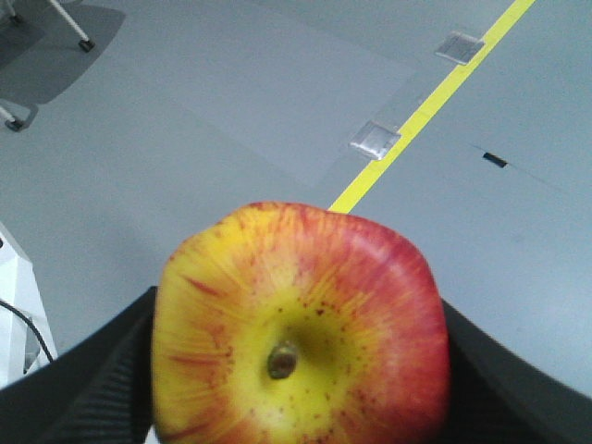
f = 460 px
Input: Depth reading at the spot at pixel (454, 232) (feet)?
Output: 3.9ft.
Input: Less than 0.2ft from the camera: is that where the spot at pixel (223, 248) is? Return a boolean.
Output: False
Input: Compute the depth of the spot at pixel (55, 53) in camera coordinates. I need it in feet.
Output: 6.6ft.
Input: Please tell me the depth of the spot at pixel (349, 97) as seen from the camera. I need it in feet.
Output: 5.0ft.
